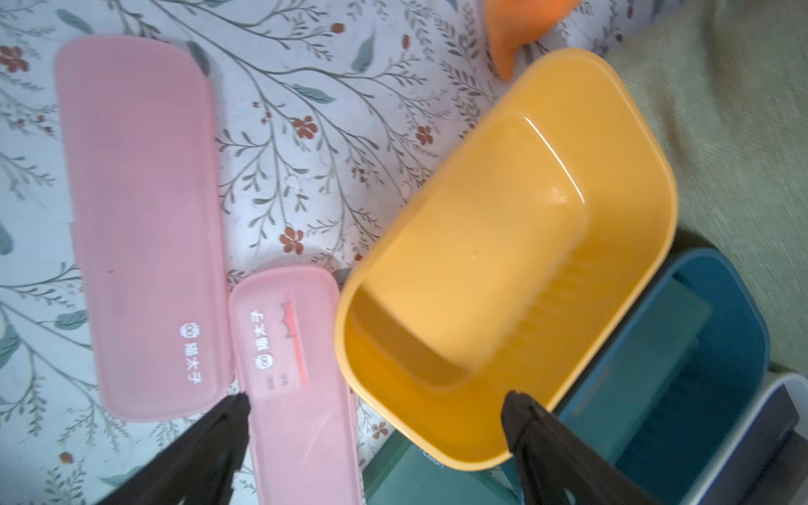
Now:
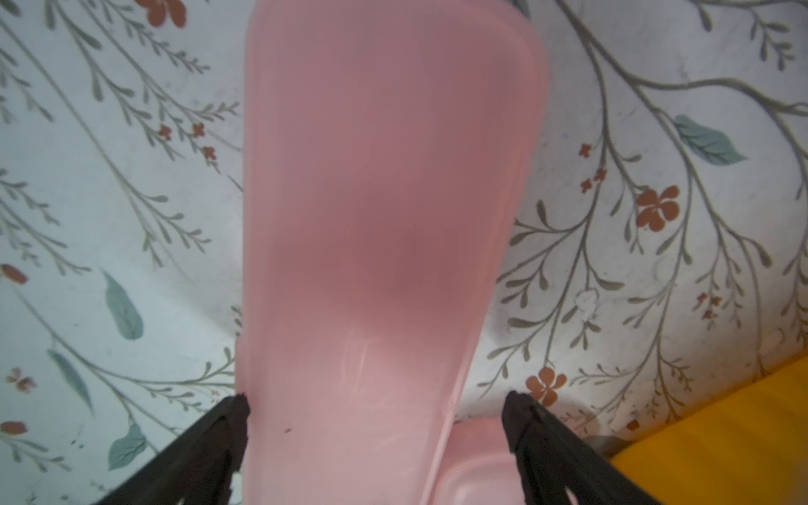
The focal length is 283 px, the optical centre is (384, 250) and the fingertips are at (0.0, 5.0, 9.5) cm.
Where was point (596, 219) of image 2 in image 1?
[277, 137]
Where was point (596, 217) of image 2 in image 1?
[276, 136]
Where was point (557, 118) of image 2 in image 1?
[235, 92]
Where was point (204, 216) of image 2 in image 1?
[49, 165]
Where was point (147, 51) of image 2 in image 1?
[7, 83]
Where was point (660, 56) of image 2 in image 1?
[272, 61]
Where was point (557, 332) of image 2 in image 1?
[284, 203]
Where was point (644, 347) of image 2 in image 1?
[338, 204]
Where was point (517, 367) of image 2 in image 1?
[270, 230]
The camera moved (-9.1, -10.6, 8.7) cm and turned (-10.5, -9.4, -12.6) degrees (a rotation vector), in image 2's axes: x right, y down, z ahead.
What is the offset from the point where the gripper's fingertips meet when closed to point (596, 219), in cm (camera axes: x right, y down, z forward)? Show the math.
Match in image 1: (277, 137)
Lens distortion: small
With the camera's turn undone = (277, 137) rotated by (10.5, 9.4, 12.6) degrees = (353, 60)
Disparity in x = 353 - 596 = -243 px
Pixels from centre = 353 - 384 = -31 px
Depth = (focal length · move right - pixels from centre · move ahead) / disparity = (283 · (-9.1) - (-31) · 8.7) / (-243) = (-2575.3 - (-269.7)) / (-243) = -2305.6 / (-243) = 9.5 cm
Right of the camera = (x - centre x) · depth / focal length = (596 - 384) · 9.5 / 283 = 7.1 cm
Down from the camera = (y - centre y) · depth / focal length = (219 - 250) · 9.5 / 283 = -1.0 cm
Offset = (right, down, depth) - fingertips = (7.1, -1.0, 9.5) - (0.0, 5.0, 9.5) = (7.1, -6.0, 0.0) cm
Is that point where the fingertips would close? no
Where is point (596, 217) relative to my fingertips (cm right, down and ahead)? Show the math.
Match in image 1: (276, 136)
Lens distortion: small
With the camera's turn undone = (276, 136) rotated by (10.5, 9.4, 12.6) degrees = (352, 59)
Disparity in x = 352 - 596 = -244 px
Pixels from centre = 352 - 384 = -32 px
Depth = (focal length · move right - pixels from centre · move ahead) / disparity = (283 · (-9.1) - (-32) · 8.7) / (-244) = (-2575.3 - (-278.4)) / (-244) = -2296.9 / (-244) = 9.4 cm
Right of the camera = (x - centre x) · depth / focal length = (596 - 384) · 9.4 / 283 = 7.0 cm
Down from the camera = (y - centre y) · depth / focal length = (217 - 250) · 9.4 / 283 = -1.1 cm
Offset = (right, down, depth) - fingertips = (7.0, -1.1, 9.4) - (0.0, 5.0, 9.5) = (7.0, -6.1, -0.1) cm
Is that point where the fingertips would close? no
